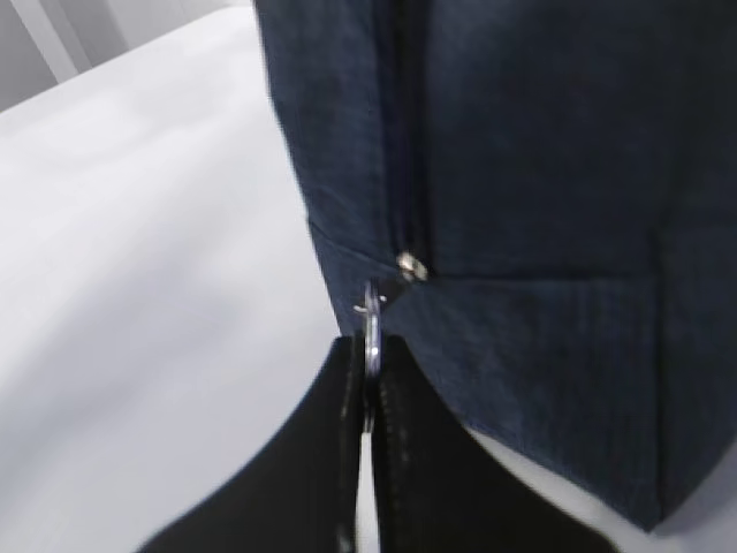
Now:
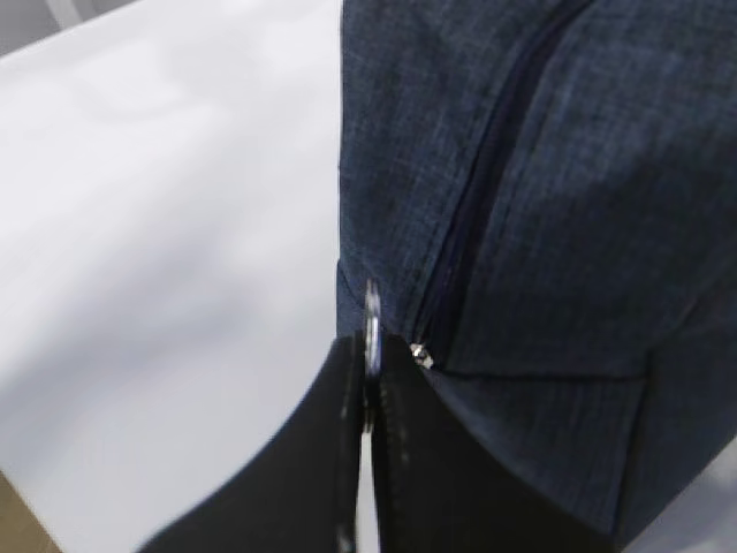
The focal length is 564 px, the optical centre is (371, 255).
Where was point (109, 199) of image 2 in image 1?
[91, 241]
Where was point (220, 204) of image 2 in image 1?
[203, 233]
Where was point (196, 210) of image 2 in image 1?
[178, 241]
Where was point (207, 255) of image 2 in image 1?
[189, 283]
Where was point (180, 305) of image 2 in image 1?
[159, 337]
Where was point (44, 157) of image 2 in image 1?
[28, 209]
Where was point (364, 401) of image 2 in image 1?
on the gripper
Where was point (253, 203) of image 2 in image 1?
[237, 228]
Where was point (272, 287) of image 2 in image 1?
[256, 308]
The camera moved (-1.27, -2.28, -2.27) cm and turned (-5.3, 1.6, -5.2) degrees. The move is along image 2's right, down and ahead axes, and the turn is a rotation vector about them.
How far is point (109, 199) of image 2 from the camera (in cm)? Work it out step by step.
In image 1: (91, 241)
Lens distortion: small
Without the rotation = (91, 241) rotated by (5.3, -1.6, 5.2) degrees = (73, 161)
Disparity in y = 161 - 199 = -38 px
Pixels from centre = 161 - 255 = -94 px
Depth = (focal length * move down - pixels from centre * move ahead) / disparity = (564 * (-2.28) - (-94) * (-2.27)) / (-38) = (-1285.92 - 213.38) / (-38) = -1499.3 / (-38) = 39.5 cm
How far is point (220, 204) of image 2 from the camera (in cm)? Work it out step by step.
In image 1: (203, 233)
Lens distortion: small
Without the rotation = (203, 233) rotated by (5.3, -1.6, 5.2) degrees = (189, 164)
Disparity in y = 164 - 204 = -40 px
Pixels from centre = 164 - 255 = -91 px
Depth = (focal length * move down - pixels from centre * move ahead) / disparity = (564 * (-2.28) - (-91) * (-2.27)) / (-40) = (-1285.92 - 206.57) / (-40) = -1492.49 / (-40) = 37.3 cm
